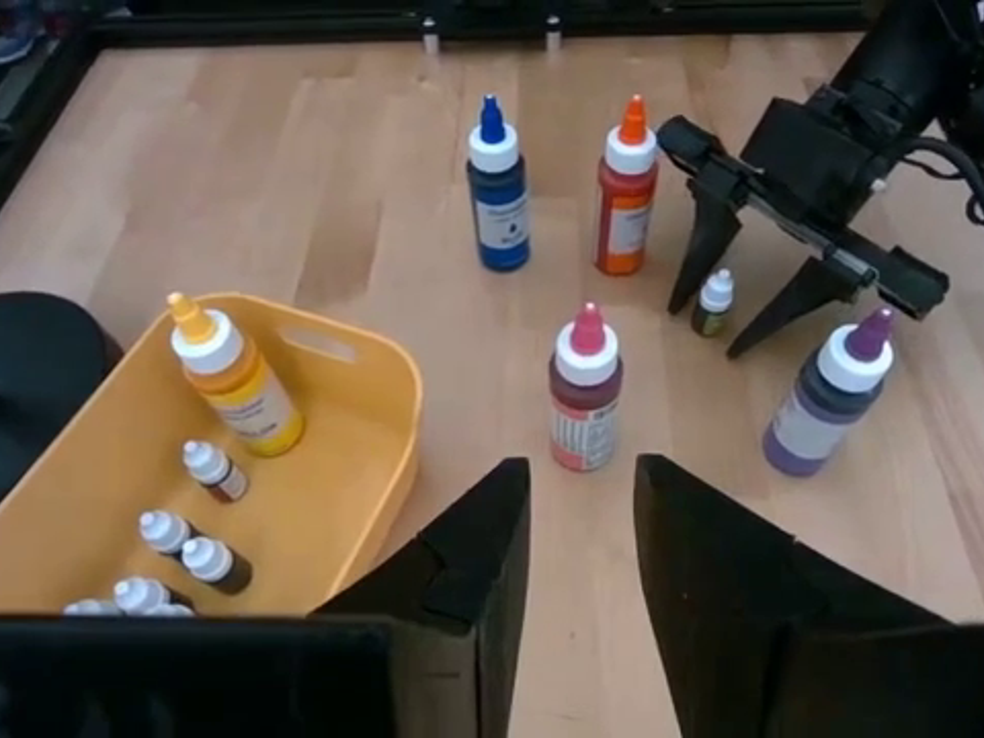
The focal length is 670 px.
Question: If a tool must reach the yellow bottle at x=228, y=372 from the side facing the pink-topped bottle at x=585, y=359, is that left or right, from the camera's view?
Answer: right

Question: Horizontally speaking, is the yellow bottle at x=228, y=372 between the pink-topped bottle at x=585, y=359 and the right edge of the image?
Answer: no

